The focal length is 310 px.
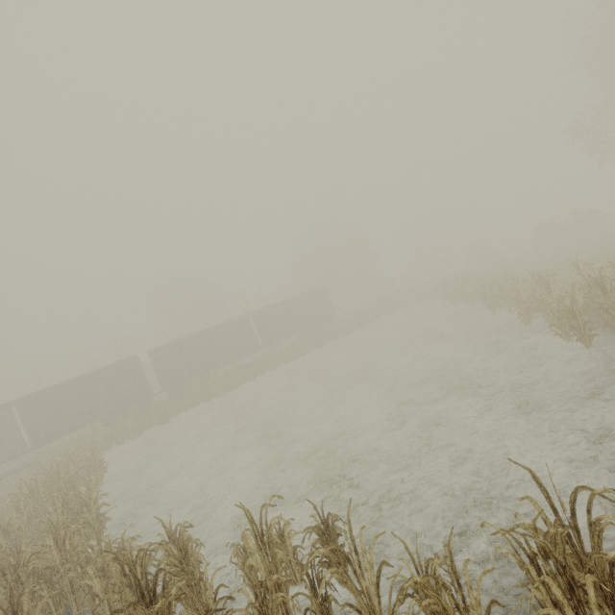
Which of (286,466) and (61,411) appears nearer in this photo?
(286,466)

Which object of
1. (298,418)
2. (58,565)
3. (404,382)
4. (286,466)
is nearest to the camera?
(58,565)

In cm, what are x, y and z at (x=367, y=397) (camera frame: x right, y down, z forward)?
(253, 378, 1294)

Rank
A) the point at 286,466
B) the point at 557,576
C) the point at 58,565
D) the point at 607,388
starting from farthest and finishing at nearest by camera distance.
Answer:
the point at 286,466 > the point at 607,388 > the point at 58,565 > the point at 557,576

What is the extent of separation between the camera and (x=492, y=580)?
405cm

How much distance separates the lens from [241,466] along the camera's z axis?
1120 centimetres

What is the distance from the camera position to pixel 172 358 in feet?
87.3

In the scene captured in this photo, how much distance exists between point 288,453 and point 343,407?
10.5ft

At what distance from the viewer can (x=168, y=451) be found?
16.6 m

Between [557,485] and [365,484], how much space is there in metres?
3.72

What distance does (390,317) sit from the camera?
31.8 meters

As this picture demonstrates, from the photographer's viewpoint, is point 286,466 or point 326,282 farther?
point 326,282

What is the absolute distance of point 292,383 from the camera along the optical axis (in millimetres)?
21062

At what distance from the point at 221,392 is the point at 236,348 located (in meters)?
5.22

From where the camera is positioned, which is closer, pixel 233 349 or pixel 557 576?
pixel 557 576

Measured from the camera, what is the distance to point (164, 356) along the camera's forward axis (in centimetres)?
2641

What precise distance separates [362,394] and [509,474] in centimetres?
793

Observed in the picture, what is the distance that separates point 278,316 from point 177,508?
2225 cm

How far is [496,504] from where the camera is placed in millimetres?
5234

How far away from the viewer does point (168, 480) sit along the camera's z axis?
12.4 m

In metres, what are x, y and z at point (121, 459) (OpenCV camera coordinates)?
(-10.95, 8.97, 18.11)
